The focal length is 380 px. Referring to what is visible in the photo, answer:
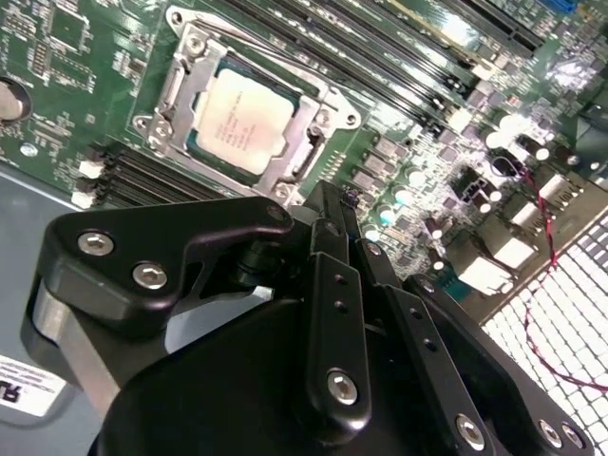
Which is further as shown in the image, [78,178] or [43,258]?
[78,178]

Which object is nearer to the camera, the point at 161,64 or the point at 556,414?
the point at 556,414

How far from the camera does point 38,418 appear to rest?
0.434 feet

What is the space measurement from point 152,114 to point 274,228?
0.129 m

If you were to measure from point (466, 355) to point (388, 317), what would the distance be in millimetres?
25

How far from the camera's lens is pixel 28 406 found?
134mm

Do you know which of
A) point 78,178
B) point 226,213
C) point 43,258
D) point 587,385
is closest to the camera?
point 43,258

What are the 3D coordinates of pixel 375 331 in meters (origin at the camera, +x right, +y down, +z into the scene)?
(0.018, 0.026, 0.093)

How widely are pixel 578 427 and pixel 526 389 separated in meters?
0.012

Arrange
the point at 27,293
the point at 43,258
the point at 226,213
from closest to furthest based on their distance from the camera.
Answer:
the point at 43,258, the point at 226,213, the point at 27,293

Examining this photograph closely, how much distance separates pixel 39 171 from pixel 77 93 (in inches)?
2.23

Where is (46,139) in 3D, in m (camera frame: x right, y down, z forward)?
(-0.141, -0.048, 0.205)

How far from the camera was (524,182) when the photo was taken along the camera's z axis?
0.200 meters

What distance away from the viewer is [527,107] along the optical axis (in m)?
0.182

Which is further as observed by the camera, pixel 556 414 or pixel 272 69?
pixel 272 69

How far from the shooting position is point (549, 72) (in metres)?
0.175

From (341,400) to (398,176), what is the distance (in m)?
0.159

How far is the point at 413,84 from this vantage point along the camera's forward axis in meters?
0.177

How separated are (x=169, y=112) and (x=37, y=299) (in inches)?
5.41

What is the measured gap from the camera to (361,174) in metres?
0.197

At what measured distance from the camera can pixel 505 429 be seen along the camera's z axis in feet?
0.268

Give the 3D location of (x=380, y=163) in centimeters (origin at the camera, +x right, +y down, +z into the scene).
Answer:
(4.0, -3.2, 19.4)

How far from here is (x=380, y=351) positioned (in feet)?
0.283
